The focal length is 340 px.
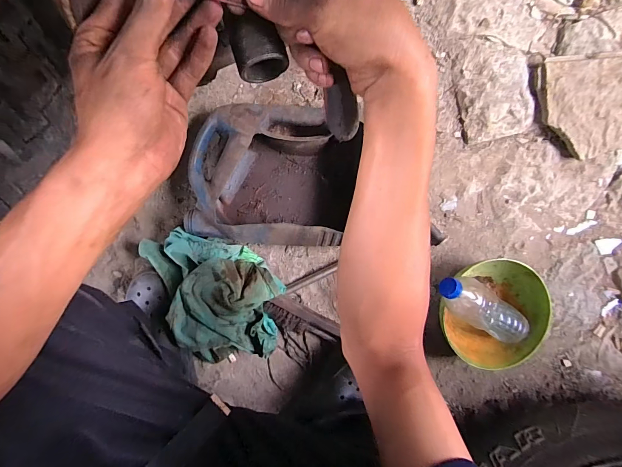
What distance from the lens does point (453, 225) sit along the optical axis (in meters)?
0.657

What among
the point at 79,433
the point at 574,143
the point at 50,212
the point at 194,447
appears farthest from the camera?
the point at 574,143

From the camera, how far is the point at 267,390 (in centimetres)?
64.4

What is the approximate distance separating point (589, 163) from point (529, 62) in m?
0.224

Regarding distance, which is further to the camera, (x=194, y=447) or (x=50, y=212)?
(x=194, y=447)

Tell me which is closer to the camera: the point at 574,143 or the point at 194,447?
the point at 194,447

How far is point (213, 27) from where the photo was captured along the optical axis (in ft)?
0.768

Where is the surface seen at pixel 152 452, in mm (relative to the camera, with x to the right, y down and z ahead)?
(-167, 231, 347)

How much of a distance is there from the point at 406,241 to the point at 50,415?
0.343 metres

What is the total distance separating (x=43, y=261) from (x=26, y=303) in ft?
0.099

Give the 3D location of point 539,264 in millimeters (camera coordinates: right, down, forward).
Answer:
(439, 60, 655)

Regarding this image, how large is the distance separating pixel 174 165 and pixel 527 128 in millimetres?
668

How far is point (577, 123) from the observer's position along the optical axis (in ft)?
2.054

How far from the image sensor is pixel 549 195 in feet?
2.161

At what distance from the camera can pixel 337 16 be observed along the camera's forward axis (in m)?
0.207

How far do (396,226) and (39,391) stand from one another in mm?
325

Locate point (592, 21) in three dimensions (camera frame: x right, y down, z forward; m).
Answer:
(0.529, -0.398, 0.656)

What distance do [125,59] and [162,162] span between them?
64 mm

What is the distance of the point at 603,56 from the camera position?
2.089 ft

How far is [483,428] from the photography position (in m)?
0.615

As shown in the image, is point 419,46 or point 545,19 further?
point 545,19

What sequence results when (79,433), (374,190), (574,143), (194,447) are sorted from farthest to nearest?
(574,143) → (194,447) → (79,433) → (374,190)

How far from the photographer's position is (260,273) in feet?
1.866
